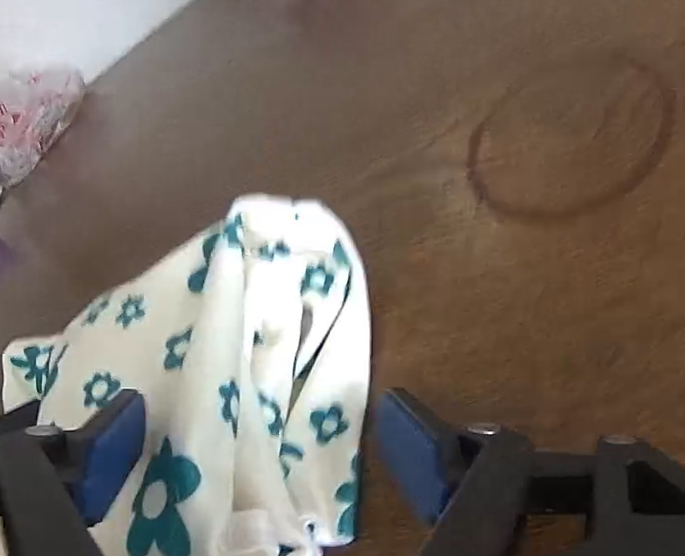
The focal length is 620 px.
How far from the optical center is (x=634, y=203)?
0.166m

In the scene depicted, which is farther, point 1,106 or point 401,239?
point 1,106

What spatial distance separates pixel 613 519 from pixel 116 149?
545 millimetres

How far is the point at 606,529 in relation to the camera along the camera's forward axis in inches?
2.58

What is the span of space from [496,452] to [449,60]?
0.729ft

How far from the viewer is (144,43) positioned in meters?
0.783

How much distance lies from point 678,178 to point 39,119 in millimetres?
811

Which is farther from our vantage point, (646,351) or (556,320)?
(556,320)

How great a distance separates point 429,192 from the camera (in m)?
0.227

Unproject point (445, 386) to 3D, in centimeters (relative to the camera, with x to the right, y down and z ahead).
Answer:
(2.9, 3.0, 17.2)

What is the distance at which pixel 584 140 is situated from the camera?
19.2 cm

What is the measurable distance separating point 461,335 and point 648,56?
0.121 metres

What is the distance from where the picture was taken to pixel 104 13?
810 mm

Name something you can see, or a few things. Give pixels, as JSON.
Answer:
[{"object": "floral cloth", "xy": [230, 355]}]

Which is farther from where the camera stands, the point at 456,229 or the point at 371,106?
the point at 371,106

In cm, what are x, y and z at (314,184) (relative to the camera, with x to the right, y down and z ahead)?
(-1.2, -4.2, 28.0)

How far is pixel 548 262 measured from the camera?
17.4 centimetres

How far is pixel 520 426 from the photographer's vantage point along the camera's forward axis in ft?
0.489
